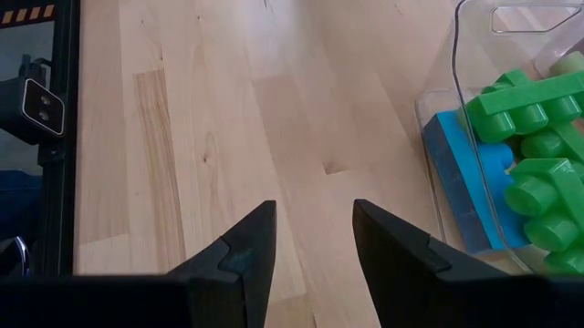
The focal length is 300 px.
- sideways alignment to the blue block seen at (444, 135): right: 12.9 centimetres
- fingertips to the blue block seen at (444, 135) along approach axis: 16.6 centimetres
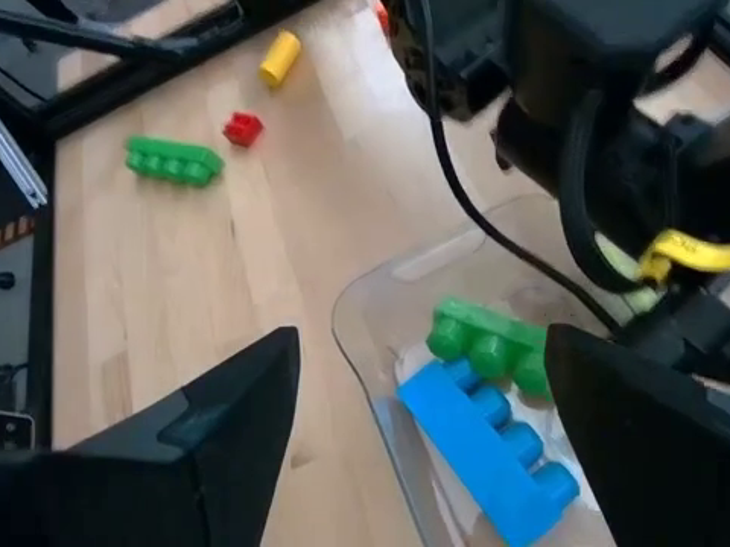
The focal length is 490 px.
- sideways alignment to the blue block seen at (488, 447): right: 6.3 centimetres
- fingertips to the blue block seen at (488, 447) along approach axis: 16.8 centimetres
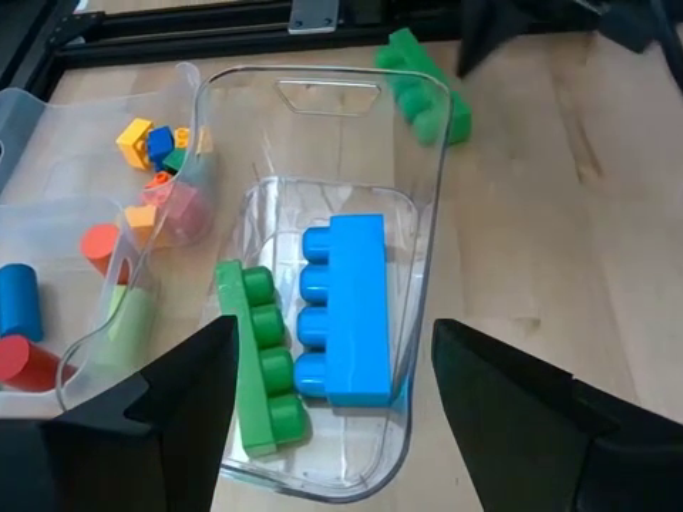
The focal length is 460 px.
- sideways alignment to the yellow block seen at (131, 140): left: 14.7 centimetres
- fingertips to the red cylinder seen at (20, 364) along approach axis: 14.7 centimetres
